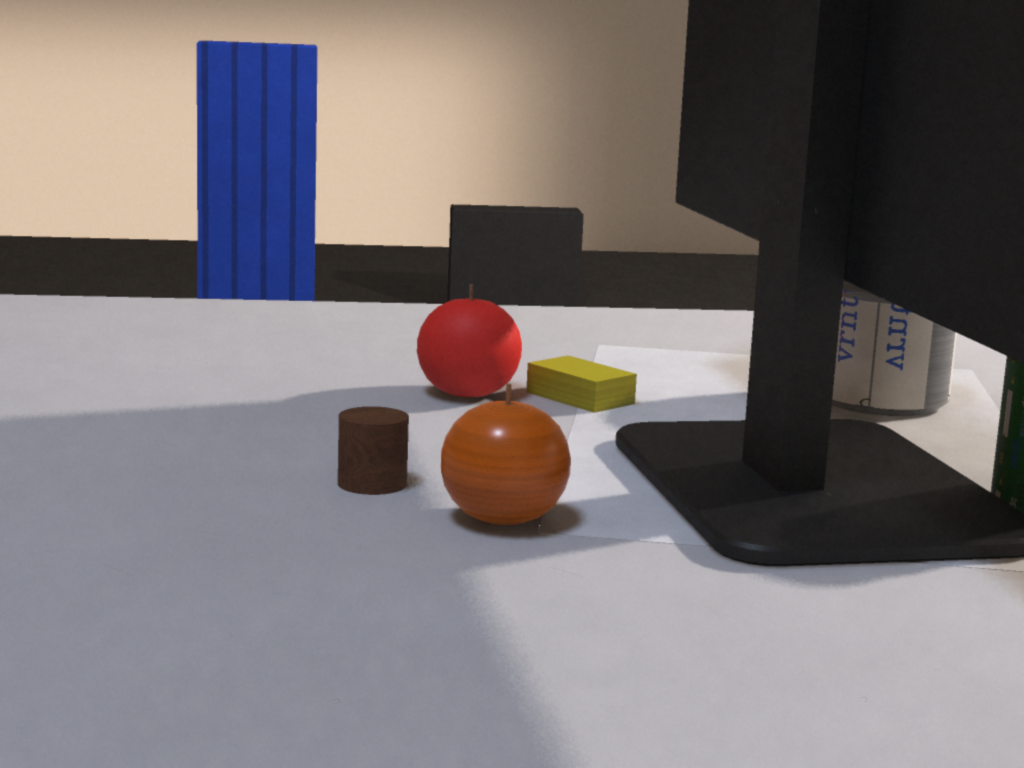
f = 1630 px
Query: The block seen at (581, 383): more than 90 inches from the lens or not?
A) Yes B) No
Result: B)
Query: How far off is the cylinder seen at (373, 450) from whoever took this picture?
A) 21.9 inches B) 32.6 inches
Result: B)
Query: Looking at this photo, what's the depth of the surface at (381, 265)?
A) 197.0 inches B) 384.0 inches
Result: A)
